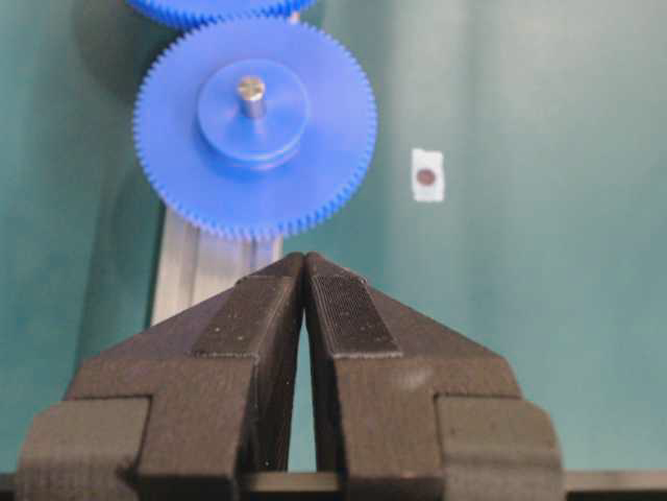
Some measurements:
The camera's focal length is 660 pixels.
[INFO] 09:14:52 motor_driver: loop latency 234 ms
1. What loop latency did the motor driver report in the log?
234 ms
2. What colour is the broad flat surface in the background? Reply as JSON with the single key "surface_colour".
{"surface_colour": "green"}
3. camera to pixel (613, 252) distance pls
14.8 inches
4. Straight-line distance, the shaft near (250, 90) to pixel (53, 259)?
6.0 inches
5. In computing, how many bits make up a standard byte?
Eight bits
6. camera to the shaft near (250, 90) distance pls
12.1 inches
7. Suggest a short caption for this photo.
Gripper approaching blue gears
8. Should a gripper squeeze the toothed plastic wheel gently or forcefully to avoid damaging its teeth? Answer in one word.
Gently
9. What's the camera's distance to pixel (53, 259)?
14.5 inches
